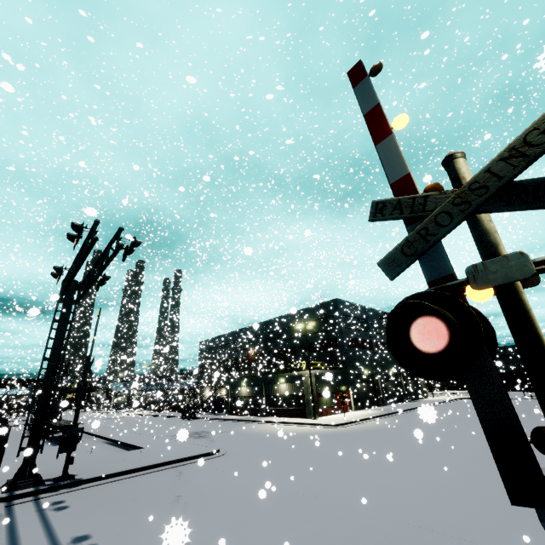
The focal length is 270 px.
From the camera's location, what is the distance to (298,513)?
7.96m

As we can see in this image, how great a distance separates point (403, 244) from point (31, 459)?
16560mm

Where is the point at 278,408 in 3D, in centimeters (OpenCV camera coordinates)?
(79, 1670, 3350)

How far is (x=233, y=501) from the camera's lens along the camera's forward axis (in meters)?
9.19

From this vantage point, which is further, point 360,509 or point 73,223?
point 73,223

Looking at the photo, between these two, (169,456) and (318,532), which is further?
(169,456)

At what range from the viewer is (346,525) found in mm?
7125

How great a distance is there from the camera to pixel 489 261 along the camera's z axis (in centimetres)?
224

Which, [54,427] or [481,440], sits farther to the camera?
[54,427]

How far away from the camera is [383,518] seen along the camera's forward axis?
24.2 feet

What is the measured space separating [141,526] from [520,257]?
35.7ft

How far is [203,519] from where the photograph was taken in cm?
802

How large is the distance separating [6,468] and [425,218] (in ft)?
47.9

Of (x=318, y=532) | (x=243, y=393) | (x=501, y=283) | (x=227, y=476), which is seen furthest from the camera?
(x=243, y=393)

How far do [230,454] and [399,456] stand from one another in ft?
30.7

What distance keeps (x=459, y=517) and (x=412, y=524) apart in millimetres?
1344

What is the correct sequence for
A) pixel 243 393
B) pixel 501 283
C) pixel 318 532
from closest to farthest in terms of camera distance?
pixel 501 283, pixel 318 532, pixel 243 393

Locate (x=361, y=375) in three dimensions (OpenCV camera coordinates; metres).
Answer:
(12.71, 14.77, 38.91)

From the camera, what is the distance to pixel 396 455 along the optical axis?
13.7 m

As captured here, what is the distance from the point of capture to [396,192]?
3.15 metres

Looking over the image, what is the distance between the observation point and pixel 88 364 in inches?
525

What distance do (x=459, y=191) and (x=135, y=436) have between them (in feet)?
97.8

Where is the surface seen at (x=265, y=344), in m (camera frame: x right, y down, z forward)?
(-1.31, 13.03, 49.34)
